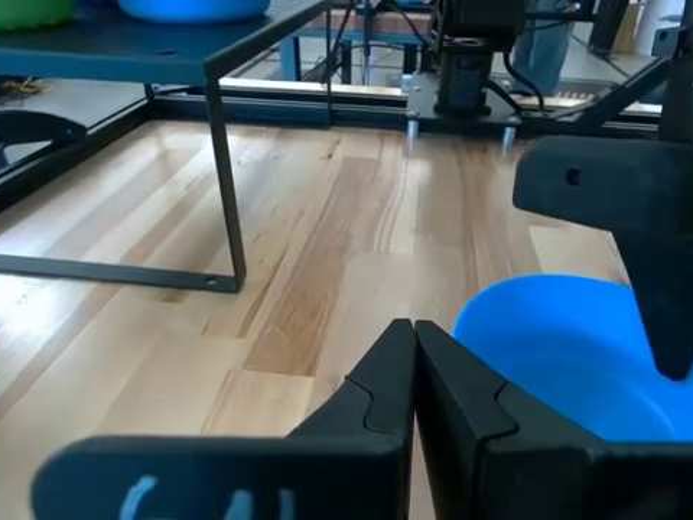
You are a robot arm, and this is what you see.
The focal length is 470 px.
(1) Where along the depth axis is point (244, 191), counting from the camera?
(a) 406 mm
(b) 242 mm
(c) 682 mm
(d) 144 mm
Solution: (a)
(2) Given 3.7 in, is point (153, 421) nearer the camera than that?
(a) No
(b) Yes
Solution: (a)
